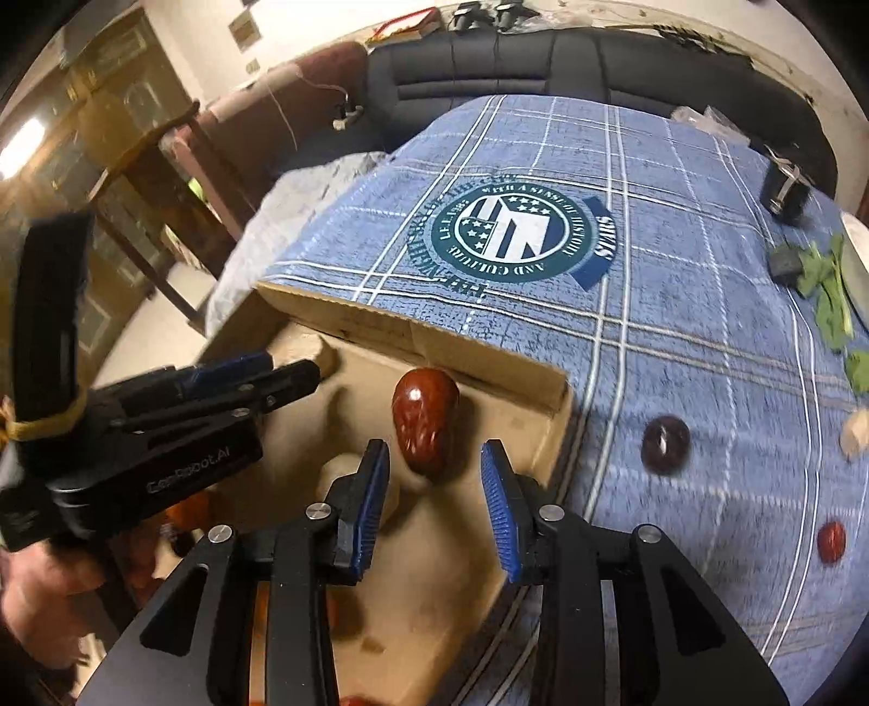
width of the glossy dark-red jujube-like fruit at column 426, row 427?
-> 0.027 meters
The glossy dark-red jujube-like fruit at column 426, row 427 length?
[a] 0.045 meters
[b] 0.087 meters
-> a
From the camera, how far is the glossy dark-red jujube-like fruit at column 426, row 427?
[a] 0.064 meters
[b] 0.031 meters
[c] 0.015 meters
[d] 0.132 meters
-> d
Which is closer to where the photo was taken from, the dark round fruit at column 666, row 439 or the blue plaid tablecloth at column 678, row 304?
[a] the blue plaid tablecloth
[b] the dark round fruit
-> b
